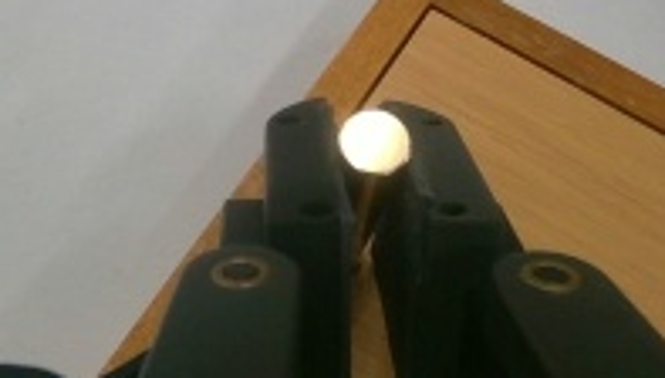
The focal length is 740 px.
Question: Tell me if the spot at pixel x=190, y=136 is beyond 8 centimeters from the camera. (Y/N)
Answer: Y

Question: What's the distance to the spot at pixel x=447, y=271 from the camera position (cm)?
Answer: 7.7

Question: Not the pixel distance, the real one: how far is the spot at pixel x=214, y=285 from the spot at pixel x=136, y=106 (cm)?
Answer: 8.3

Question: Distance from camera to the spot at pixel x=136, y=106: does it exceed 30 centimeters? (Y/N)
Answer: N

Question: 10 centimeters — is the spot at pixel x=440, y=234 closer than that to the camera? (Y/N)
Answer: Y

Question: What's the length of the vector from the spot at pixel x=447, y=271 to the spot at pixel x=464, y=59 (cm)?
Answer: 7.0

